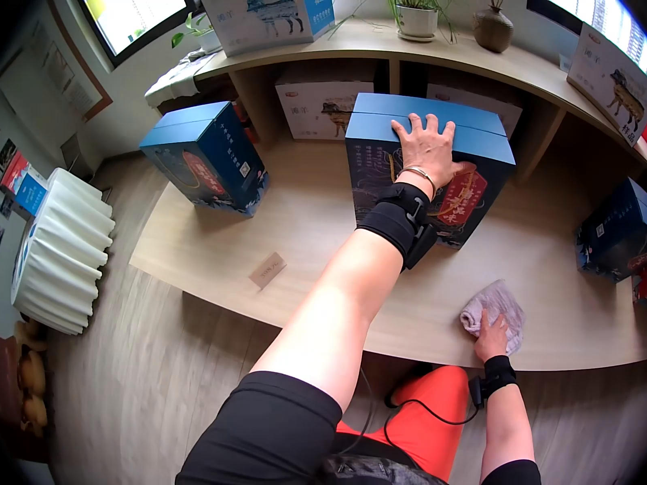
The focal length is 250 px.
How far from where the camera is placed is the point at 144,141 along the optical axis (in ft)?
1.858

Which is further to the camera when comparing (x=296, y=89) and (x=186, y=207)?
(x=186, y=207)

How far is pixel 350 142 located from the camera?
1.302 feet

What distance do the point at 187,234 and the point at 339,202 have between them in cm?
56.6

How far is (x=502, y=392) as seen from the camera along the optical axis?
0.942 ft

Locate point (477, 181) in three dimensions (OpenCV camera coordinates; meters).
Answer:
(0.284, -0.115, 0.384)

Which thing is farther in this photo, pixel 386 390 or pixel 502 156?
pixel 386 390

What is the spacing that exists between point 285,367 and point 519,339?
25.12 inches

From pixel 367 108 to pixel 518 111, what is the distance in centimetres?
54.4

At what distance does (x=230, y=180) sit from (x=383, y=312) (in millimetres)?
541

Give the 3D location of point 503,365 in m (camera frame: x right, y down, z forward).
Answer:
(0.351, 0.239, 0.343)

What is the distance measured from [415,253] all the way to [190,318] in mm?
1209

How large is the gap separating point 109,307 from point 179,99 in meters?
1.579

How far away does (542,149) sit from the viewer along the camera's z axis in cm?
50.3

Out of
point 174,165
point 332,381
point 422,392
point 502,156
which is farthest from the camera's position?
point 174,165

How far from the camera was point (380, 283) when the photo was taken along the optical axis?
0.250 meters

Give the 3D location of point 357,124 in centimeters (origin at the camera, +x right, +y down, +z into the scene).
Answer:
(5.8, -20.5, 39.2)

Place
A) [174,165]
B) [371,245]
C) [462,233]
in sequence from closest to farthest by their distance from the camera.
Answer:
[371,245] < [462,233] < [174,165]

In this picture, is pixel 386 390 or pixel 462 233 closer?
pixel 462 233

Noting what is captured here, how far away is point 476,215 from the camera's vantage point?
1.529ft

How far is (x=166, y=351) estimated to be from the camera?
107.3cm

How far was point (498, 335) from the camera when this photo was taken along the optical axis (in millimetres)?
427

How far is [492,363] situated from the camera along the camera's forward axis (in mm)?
363
